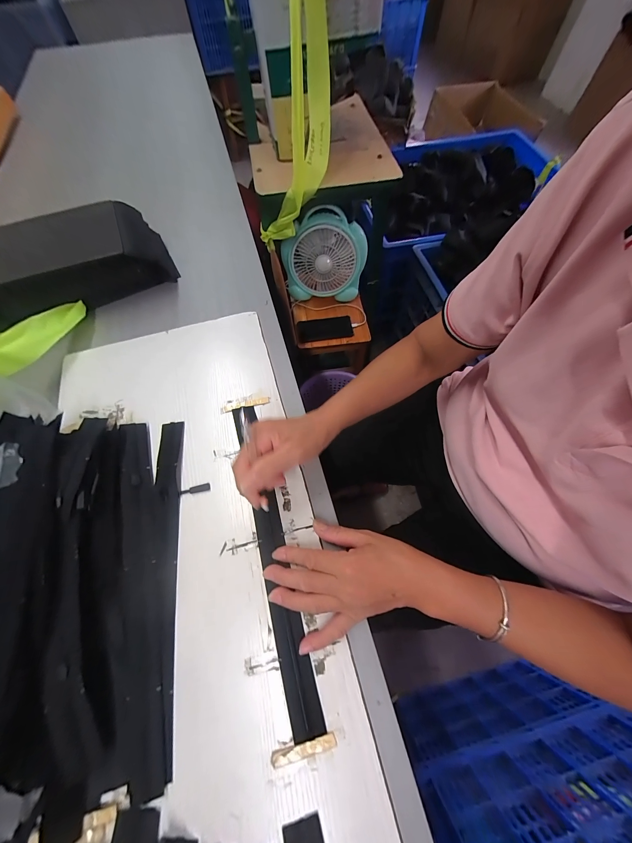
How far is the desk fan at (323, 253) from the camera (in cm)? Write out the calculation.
Edges: (324, 205), (324, 297)
Physical span ~ 27.8 cm
Apparent span = 297 - 205 = 92 px
Focal length ~ 280 px
Depth = focal length * physical span / apparent span = 280 * 27.8 / 92 = 84.6 cm
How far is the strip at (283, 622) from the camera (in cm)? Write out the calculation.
Edges: (245, 407), (311, 739)
Physical span ~ 39.9 cm
Apparent span = sqrt((311 - 245)**2 + (739 - 407)**2) = 338 px
Depth = focal length * physical span / apparent span = 280 * 39.9 / 338 = 33.1 cm
